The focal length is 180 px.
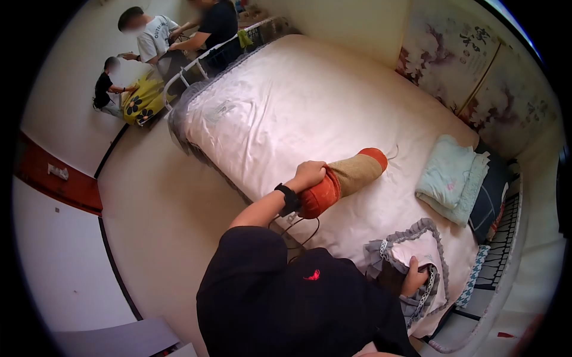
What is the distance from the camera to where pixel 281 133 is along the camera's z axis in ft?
3.19

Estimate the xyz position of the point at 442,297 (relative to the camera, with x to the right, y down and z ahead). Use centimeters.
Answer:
(66.8, 47.3, 49.9)

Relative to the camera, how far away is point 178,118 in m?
1.06

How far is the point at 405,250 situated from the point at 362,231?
354 mm

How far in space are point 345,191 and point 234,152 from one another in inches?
25.52

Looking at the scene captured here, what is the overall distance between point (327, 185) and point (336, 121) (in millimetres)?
624

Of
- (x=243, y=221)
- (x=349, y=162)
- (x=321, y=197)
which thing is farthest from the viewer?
(x=349, y=162)

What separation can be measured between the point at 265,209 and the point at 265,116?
0.75m

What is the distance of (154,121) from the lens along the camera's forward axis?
79.48 inches

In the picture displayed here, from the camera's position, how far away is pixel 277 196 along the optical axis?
1.505 ft

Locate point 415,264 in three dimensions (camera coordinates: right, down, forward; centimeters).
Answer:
(29.8, 17.7, 34.0)

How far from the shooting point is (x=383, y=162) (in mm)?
731

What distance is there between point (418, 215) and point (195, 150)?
5.047ft

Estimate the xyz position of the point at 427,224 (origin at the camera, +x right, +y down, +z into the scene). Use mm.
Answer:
(658, 161, 699)

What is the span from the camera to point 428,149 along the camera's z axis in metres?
0.87

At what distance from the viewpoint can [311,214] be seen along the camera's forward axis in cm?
52.9

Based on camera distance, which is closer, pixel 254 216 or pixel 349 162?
pixel 254 216

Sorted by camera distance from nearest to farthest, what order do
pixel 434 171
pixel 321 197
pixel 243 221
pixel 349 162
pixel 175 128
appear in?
pixel 243 221
pixel 321 197
pixel 349 162
pixel 434 171
pixel 175 128

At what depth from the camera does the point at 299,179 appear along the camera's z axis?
50.0cm

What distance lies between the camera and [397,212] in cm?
76.2

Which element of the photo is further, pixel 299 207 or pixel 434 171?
pixel 434 171

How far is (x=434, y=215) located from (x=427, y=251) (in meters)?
0.25

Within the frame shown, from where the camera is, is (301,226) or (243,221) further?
(301,226)
